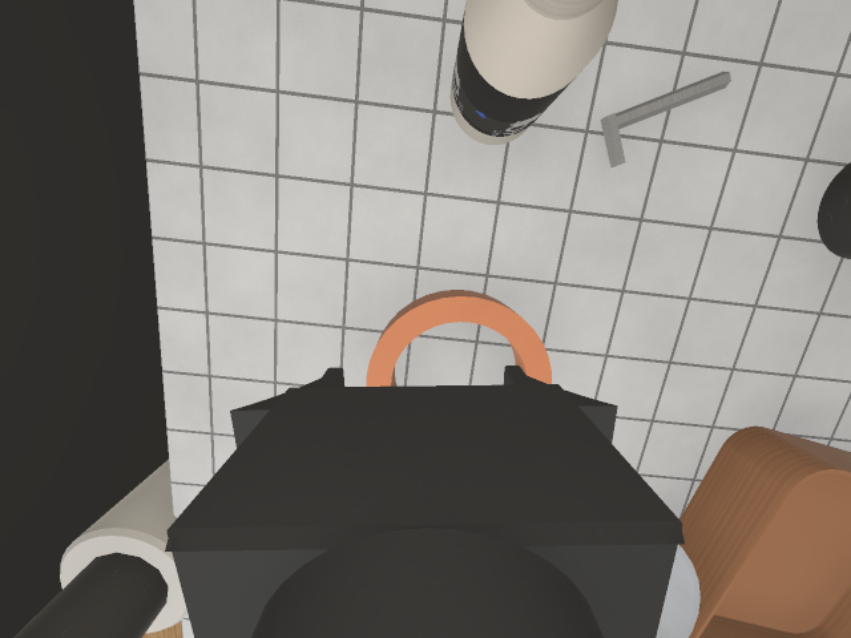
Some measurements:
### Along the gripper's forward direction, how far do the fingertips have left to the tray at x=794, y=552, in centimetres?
~4.5 cm.

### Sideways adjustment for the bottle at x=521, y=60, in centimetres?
3.0 cm to the right.

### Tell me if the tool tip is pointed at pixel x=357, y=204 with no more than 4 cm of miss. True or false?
False.

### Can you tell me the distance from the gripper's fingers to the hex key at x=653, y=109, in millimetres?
~177 mm.

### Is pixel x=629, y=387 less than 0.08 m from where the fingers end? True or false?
False.

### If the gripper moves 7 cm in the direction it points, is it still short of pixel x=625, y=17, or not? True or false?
False.

